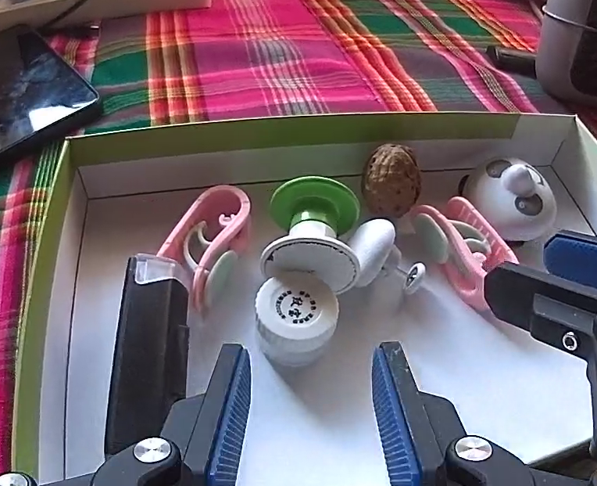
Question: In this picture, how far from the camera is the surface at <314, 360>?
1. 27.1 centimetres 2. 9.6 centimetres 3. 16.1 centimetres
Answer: 3. 16.1 centimetres

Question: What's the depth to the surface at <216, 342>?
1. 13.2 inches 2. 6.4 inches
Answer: 2. 6.4 inches

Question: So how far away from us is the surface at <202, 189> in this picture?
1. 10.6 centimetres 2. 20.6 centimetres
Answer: 2. 20.6 centimetres

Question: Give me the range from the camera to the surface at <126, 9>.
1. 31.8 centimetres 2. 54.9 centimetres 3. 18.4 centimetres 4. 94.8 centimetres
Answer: 1. 31.8 centimetres

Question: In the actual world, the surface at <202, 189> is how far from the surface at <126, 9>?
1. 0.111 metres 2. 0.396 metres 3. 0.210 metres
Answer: 3. 0.210 metres

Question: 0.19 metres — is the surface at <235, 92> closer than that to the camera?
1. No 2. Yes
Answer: 1. No

